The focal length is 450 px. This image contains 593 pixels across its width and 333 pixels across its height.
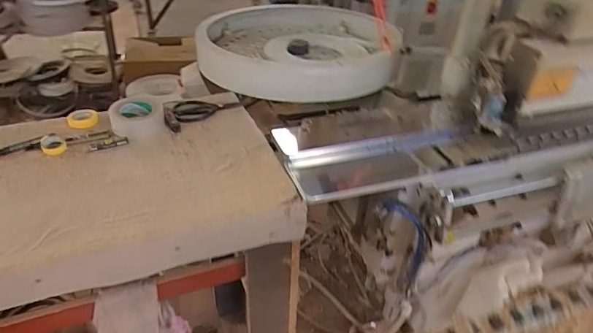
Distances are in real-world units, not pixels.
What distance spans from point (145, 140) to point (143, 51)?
1955 mm

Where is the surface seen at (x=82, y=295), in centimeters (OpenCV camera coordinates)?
(-40.2, 24.2, 84.0)

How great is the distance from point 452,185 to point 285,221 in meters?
0.394

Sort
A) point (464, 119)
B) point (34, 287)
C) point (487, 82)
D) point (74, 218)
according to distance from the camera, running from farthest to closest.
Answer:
point (464, 119), point (487, 82), point (74, 218), point (34, 287)

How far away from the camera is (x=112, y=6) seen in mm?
2534

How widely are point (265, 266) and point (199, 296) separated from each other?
1.691ft

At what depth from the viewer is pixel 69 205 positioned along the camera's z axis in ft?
2.782

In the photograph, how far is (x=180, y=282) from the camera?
3.002 ft

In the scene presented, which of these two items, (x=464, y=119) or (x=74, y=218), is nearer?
(x=74, y=218)

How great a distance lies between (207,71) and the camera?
126.9cm

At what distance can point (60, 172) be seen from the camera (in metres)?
0.929

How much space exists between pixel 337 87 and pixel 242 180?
428 mm

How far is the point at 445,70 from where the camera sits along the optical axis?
1295 millimetres

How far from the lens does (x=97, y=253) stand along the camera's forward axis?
760 mm

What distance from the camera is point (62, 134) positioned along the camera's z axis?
103.4 cm

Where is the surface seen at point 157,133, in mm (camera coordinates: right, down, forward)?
(-316, -76, 1016)

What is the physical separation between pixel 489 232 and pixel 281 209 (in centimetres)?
65.4

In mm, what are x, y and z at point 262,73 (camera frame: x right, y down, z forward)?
(-91, -251, 1202)

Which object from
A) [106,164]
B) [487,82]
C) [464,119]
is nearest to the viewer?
[106,164]

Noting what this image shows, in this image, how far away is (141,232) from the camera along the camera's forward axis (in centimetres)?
80.1

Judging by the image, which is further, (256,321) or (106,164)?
(256,321)

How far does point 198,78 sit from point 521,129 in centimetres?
90.5

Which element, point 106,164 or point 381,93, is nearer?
point 106,164
